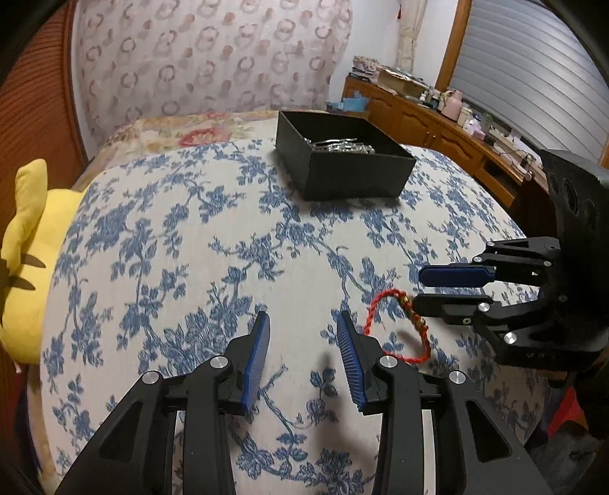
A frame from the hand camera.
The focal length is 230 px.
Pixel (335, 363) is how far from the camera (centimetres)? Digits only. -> 13.6
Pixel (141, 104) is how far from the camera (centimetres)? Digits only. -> 122.1
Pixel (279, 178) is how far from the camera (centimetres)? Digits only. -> 25.1
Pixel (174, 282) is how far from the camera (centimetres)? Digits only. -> 15.2
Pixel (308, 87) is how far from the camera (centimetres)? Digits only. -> 169.6
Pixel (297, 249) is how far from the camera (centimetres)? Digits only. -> 18.9
